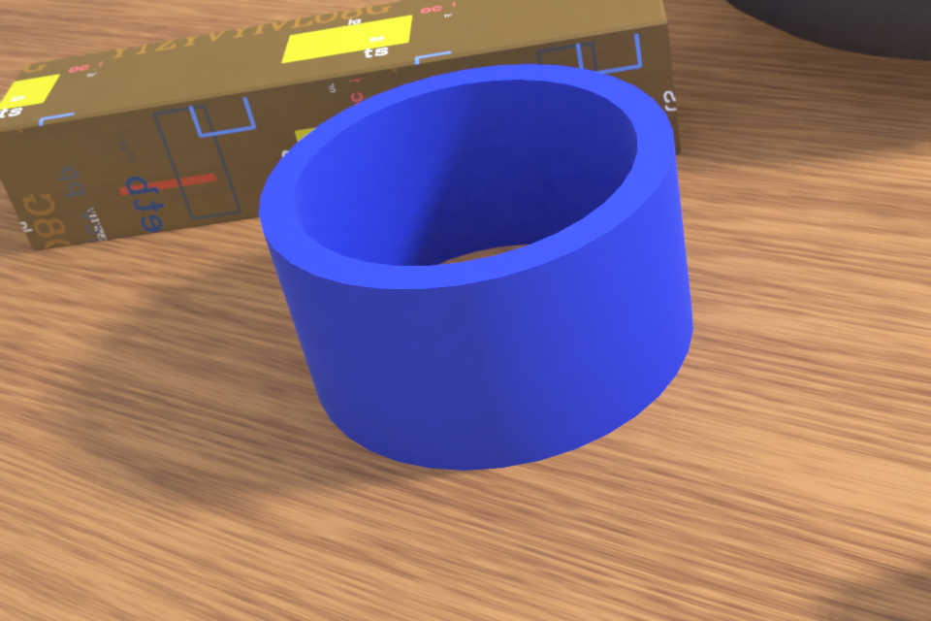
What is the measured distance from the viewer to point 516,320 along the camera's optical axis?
255 millimetres

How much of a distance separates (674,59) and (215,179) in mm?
147

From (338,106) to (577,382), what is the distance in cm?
12.7

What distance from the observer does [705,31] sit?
0.421 metres

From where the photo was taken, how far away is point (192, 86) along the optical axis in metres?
0.362

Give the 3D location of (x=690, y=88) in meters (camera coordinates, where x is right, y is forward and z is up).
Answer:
(0.067, 0.393, 0.066)

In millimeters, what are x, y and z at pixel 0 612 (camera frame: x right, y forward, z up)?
(-96, 270, -62)

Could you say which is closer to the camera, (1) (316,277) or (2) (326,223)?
(1) (316,277)

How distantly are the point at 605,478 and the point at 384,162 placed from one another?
10.0cm

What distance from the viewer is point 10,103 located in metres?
0.377

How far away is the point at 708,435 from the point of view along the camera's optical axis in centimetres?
27.3

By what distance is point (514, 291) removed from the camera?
251 mm

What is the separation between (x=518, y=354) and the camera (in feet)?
0.851

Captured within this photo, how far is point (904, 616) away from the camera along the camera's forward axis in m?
0.228

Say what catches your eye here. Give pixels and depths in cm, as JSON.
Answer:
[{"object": "box", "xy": [264, 95], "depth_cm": 35.5}]

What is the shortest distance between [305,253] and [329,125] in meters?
0.054

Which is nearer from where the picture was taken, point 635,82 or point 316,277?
point 316,277
